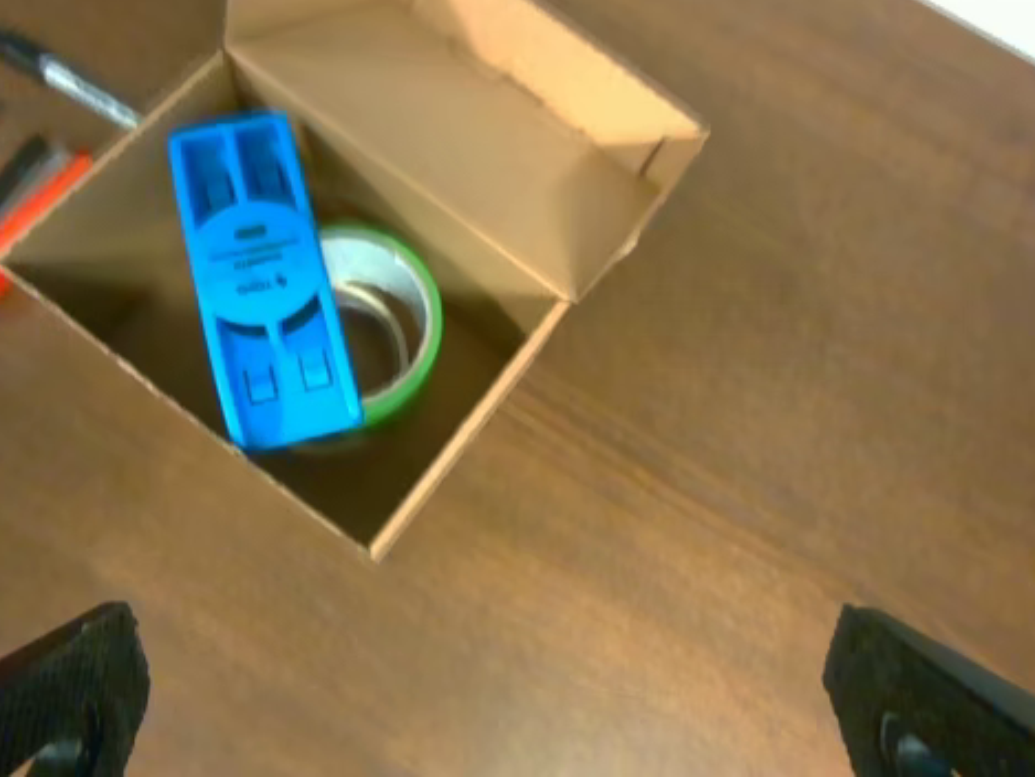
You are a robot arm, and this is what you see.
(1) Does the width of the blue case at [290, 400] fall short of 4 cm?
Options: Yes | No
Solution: No
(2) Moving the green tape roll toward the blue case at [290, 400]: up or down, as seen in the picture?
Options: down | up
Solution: down
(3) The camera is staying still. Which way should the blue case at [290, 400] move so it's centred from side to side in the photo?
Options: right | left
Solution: right
